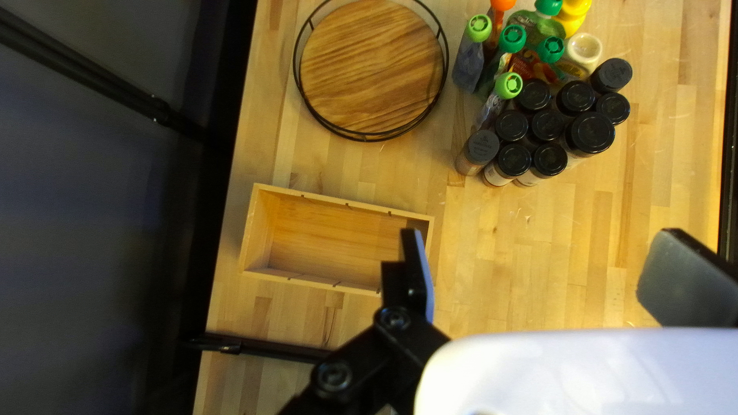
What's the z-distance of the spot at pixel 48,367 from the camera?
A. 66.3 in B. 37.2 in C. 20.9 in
C. 20.9 in

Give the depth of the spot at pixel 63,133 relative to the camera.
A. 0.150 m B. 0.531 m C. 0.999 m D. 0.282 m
B. 0.531 m

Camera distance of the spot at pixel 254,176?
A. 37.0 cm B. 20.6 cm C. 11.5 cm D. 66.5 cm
D. 66.5 cm

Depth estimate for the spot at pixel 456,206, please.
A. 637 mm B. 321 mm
A. 637 mm

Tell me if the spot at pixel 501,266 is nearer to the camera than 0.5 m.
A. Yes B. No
B. No

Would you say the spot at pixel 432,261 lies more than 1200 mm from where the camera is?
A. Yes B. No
B. No

